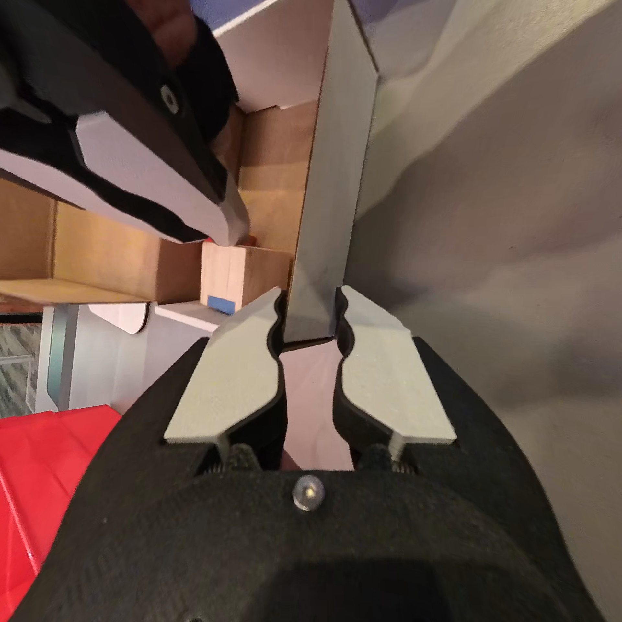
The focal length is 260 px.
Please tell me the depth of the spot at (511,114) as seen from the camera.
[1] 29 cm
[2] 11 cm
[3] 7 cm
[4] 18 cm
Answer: [2] 11 cm
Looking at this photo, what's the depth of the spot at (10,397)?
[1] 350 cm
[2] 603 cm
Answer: [1] 350 cm
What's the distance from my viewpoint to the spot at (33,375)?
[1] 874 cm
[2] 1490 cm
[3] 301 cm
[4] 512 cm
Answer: [3] 301 cm
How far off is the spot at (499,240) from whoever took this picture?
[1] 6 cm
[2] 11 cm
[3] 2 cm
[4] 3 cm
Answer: [2] 11 cm
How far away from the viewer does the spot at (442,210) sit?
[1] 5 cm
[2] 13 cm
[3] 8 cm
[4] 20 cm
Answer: [2] 13 cm
